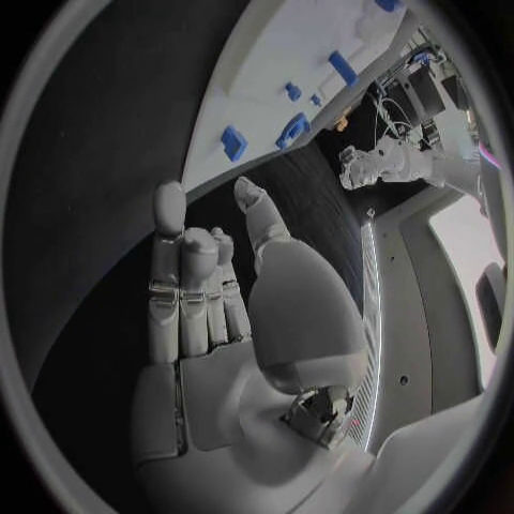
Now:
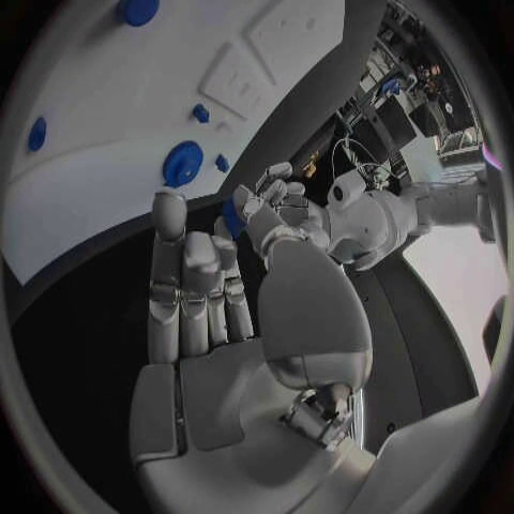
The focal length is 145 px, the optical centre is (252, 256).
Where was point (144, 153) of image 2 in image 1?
[286, 115]
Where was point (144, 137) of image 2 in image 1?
[291, 107]
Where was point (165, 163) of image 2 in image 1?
[289, 123]
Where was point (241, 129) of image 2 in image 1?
[321, 104]
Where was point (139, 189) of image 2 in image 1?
[272, 136]
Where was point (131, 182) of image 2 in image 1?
[272, 131]
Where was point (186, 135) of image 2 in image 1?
[302, 108]
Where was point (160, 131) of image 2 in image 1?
[297, 105]
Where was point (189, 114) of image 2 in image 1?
[310, 98]
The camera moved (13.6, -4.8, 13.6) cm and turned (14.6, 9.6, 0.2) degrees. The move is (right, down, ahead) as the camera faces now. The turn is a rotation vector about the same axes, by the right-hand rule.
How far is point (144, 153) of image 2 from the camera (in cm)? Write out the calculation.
Same point in image 1: (286, 115)
Lens distortion: too large to triangulate
Depth by eye ≈ 11.4 cm
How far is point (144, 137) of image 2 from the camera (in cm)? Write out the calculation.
Same point in image 1: (291, 107)
Lens distortion: too large to triangulate
Depth by eye ≈ 10.0 cm
